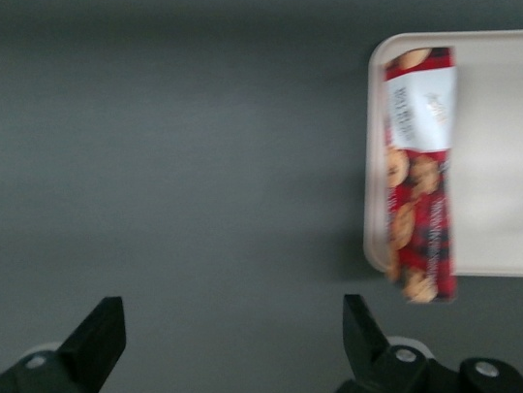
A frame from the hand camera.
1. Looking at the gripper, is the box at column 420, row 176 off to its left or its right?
right
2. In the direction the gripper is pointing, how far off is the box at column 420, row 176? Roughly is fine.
8 in
